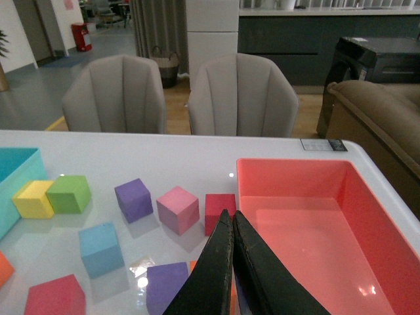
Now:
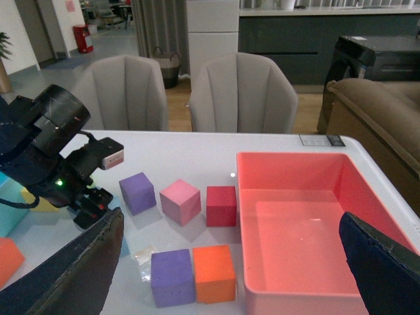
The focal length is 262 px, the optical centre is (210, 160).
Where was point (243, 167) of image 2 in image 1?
[243, 174]
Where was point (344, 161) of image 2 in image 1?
[347, 168]
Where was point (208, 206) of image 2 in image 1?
[207, 215]
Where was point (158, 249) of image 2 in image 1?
[154, 260]
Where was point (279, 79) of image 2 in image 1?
[280, 81]
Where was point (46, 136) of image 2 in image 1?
moved
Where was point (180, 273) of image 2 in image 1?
[176, 289]
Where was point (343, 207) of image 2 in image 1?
[346, 215]
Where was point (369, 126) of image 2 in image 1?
[370, 129]
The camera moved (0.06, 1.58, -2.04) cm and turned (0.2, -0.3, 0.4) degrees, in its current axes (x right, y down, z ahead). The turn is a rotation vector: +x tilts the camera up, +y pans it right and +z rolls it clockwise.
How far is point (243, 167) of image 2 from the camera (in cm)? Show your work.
Same point in image 1: (243, 174)
Lens distortion: small
Without the rotation = (243, 174) rotated by (-0.2, 0.3, -0.4) degrees = (245, 175)
Shift in y = 175 - 167 = 8 px, too small to triangulate
Depth by eye ≈ 61.4 cm
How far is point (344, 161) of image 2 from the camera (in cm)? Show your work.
Same point in image 1: (347, 168)
Lens distortion: small
Without the rotation = (347, 168) rotated by (-0.2, 0.3, -0.4) degrees = (349, 168)
Shift in y = 168 - 161 = 7 px, too small to triangulate
Depth by eye ≈ 58.4 cm
